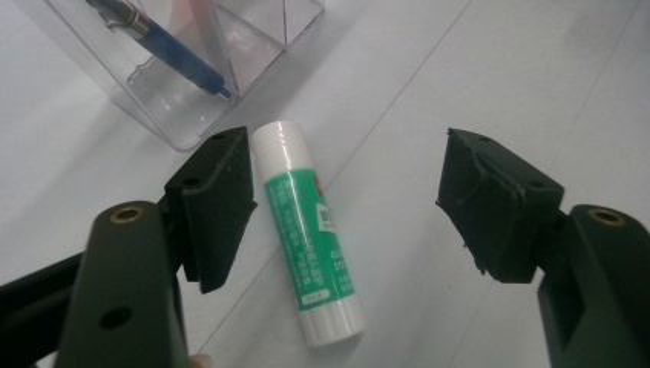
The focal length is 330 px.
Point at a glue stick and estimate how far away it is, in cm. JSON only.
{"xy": [330, 313], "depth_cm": 12.8}
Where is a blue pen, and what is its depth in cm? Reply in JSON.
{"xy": [124, 19], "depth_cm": 12.1}
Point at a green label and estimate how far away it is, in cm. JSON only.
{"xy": [299, 207], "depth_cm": 14.0}
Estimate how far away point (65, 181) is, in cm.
16.3
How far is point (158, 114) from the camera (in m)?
0.18
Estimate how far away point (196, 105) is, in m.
0.18
